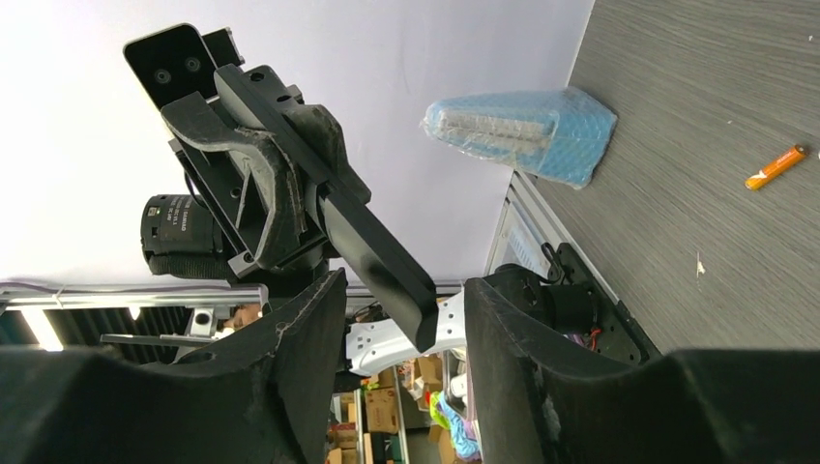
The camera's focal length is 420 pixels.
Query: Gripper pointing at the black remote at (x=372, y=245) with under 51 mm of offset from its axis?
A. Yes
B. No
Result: A. Yes
